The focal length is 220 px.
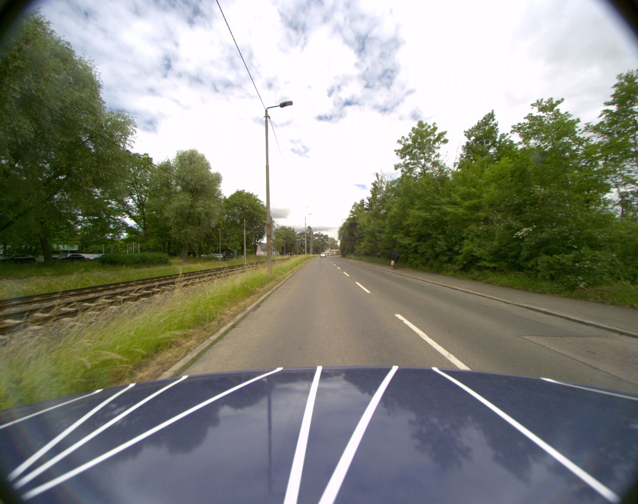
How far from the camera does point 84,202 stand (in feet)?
53.8

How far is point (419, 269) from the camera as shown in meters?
16.6

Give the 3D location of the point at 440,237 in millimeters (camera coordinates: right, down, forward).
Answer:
(7127, -983, 13301)

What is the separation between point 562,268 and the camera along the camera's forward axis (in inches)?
281

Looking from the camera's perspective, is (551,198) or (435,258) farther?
(435,258)

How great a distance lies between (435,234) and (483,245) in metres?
3.20

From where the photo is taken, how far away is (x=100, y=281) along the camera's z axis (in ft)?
52.8

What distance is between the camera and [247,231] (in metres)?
49.4

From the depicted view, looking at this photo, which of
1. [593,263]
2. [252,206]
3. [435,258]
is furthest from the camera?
[252,206]

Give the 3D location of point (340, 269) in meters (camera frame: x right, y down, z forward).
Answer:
(1.78, 1.37, 20.17)

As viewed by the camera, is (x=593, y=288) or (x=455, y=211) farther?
(x=455, y=211)

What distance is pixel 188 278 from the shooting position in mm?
17101

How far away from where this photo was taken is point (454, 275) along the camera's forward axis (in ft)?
40.2

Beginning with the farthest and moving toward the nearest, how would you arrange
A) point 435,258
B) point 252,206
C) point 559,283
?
point 252,206
point 435,258
point 559,283

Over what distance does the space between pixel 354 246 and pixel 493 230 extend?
40090mm

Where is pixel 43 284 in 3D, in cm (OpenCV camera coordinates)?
(-1588, 170, 1284)

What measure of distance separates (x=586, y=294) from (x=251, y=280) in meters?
9.98

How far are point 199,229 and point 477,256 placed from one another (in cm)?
3632

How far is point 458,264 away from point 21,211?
2704 cm

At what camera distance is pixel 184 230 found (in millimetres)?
33286

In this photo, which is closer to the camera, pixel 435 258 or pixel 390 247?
pixel 435 258

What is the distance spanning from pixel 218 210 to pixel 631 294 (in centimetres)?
4275

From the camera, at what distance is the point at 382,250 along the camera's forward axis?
24901 mm
